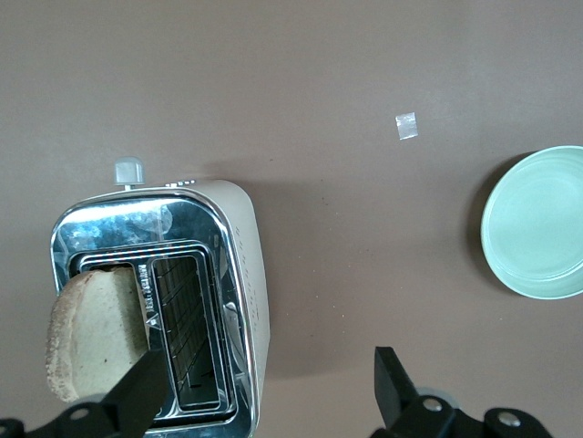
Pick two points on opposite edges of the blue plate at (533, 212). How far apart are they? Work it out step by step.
True span ~ 18.6 cm
Opposite edges: (531, 154), (531, 297)
Span in pixels = 297 - 154 = 143 px
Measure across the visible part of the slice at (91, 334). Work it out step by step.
True span ~ 7.3 cm
Opposite edges: (47, 342), (143, 325)
Span in pixels = sqrt((143 - 47)**2 + (342 - 325)**2) = 97 px
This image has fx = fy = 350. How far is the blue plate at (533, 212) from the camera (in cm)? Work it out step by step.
Depth = focal length * true span / span in pixels = 350 * 18.6 / 143 = 45.5 cm
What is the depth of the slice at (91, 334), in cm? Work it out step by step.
Depth = focal length * true span / span in pixels = 350 * 7.3 / 97 = 26.3 cm
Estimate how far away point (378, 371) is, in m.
0.14
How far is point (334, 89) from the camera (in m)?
0.44
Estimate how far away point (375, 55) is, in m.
0.43
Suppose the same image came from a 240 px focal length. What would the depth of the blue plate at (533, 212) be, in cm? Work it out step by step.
Depth = focal length * true span / span in pixels = 240 * 18.6 / 143 = 31.2 cm
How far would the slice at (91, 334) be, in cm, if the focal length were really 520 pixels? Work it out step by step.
Depth = focal length * true span / span in pixels = 520 * 7.3 / 97 = 39.1 cm
